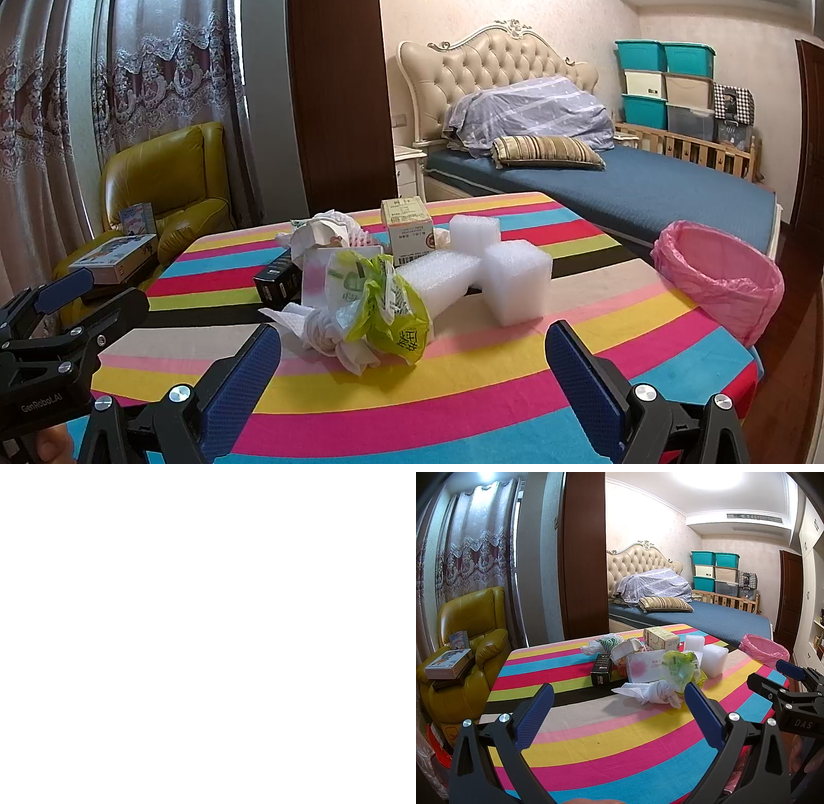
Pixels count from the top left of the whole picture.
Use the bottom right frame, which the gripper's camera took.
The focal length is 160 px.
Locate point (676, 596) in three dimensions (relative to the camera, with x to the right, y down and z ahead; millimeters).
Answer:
(818, -633, 2124)

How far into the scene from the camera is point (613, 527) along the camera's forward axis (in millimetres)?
1992

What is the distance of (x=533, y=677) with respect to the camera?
0.374 meters

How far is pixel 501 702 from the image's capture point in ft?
0.892

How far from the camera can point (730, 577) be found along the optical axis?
8.569 feet

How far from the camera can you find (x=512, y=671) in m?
0.393

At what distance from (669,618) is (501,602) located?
5.423ft

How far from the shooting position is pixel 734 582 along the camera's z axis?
2578mm

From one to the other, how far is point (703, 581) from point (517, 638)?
12.627 ft

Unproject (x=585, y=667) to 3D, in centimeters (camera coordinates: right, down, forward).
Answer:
(-9.6, 7.6, 42.6)

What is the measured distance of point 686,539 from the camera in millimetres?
3078

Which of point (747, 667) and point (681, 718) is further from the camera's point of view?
point (747, 667)

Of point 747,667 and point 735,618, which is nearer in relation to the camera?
point 747,667

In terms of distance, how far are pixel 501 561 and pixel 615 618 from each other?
157.4 cm

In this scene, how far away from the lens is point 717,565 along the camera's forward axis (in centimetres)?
279.6

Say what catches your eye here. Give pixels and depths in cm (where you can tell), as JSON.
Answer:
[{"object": "bed", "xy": [696, 617], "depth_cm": 140.2}, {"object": "beige carton", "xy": [660, 638], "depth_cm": 38.3}, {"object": "yellow leather armchair", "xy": [472, 635]}, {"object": "dark wooden partition", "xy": [584, 556], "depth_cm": 74.8}, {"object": "crumpled white tissue", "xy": [655, 693], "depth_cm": 26.8}, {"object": "white card", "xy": [645, 667], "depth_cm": 33.0}]

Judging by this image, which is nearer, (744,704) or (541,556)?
(744,704)

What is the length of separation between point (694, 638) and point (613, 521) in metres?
2.462
